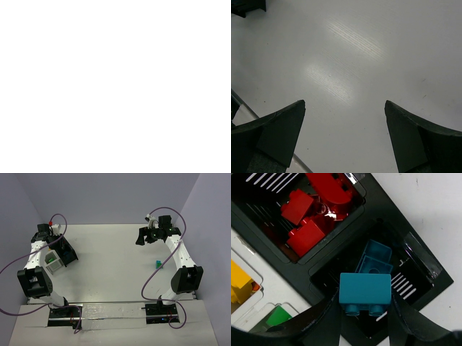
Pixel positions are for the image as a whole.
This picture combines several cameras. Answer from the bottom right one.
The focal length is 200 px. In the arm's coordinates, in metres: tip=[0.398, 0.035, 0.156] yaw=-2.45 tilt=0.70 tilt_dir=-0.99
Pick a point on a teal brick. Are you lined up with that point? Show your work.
Teal brick: pixel (364, 293)
Where the gripper would land if it went straight down: (365, 291)
Error right in the image ≈ -0.001 m
Error up in the image ≈ 0.006 m
Image right, in the arm's axes = (cos(yaw), sin(yaw)) = (cos(-2.45), sin(-2.45)) = (-0.770, -0.638)
Image up, in the arm's axes = (-sin(yaw), cos(yaw)) = (0.638, -0.770)
Move = error right × image right + error up × image up = -0.001 × (-0.770, -0.638) + 0.006 × (0.638, -0.770) = (0.005, -0.004) m
Goal = tip + move = (0.398, 0.035) + (0.005, -0.004) = (0.403, 0.031) m
Length of the move = √(0.005² + (-0.004)²) = 0.006 m
Lined up (within 0.02 m)? 0.006 < 0.02, so yes
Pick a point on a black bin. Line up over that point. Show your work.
Black bin: pixel (425, 277)
Where the gripper would land if it went straight down: (365, 291)
Error right in the image ≈ 0.054 m
Error up in the image ≈ 0.004 m
Image right, in the arm's axes = (cos(yaw), sin(yaw)) = (cos(-2.45), sin(-2.45)) = (-0.770, -0.638)
Image up, in the arm's axes = (-sin(yaw), cos(yaw)) = (0.638, -0.770)
Move = error right × image right + error up × image up = 0.054 × (-0.770, -0.638) + 0.004 × (0.638, -0.770) = (-0.039, -0.038) m
Goal = tip + move = (0.398, 0.035) + (-0.039, -0.038) = (0.359, -0.003) m
Length of the move = √((-0.039)² + (-0.038)²) = 0.054 m
Lined up to begin with (within 0.02 m)? 0.054 ≥ 0.02, so no
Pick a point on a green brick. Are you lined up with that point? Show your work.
Green brick: pixel (277, 316)
Where the gripper would land if it went straight down: (365, 291)
Error right in the image ≈ -0.074 m
Error up in the image ≈ -0.028 m
Image right, in the arm's axes = (cos(yaw), sin(yaw)) = (cos(-2.45), sin(-2.45)) = (-0.770, -0.638)
Image up, in the arm's axes = (-sin(yaw), cos(yaw)) = (0.638, -0.770)
Move = error right × image right + error up × image up = -0.074 × (-0.770, -0.638) + (-0.028) × (0.638, -0.770) = (0.039, 0.069) m
Goal = tip + move = (0.398, 0.035) + (0.039, 0.069) = (0.437, 0.104) m
Length of the move = √(0.039² + 0.069²) = 0.079 m
Lined up (within 0.02 m)? 0.079 ≥ 0.02, so no
